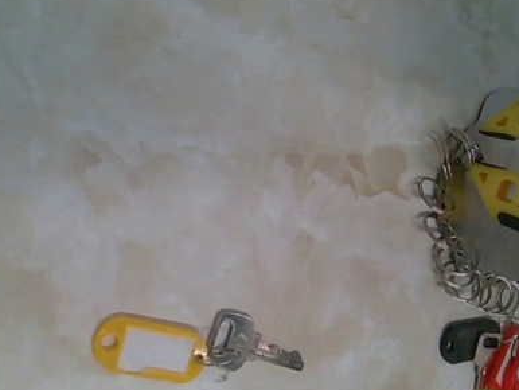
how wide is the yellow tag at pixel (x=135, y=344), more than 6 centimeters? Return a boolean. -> false
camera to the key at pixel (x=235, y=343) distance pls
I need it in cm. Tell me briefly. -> Somewhere near 23.0 centimeters.
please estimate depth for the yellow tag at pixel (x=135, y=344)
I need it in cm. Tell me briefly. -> Depth: 20.9 centimeters.
